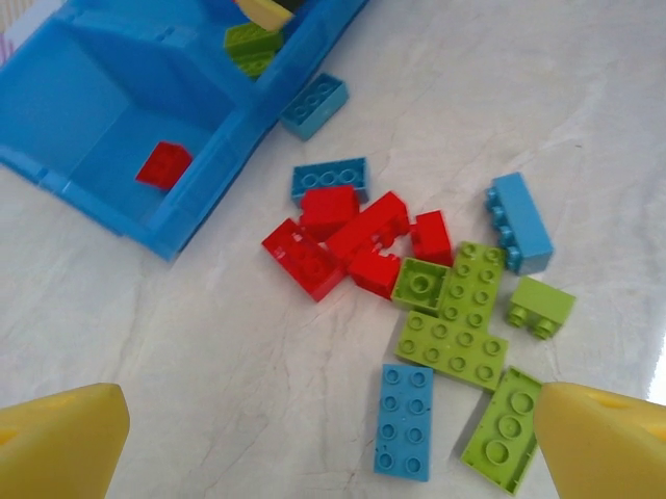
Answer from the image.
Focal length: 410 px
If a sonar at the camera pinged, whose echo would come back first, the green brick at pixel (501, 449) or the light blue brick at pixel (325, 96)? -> the green brick
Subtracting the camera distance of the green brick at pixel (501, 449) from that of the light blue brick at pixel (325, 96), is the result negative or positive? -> positive
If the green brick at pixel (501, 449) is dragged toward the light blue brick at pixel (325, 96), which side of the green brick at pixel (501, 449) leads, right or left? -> left
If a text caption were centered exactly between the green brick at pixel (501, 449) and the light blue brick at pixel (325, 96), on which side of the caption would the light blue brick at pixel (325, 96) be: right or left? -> left
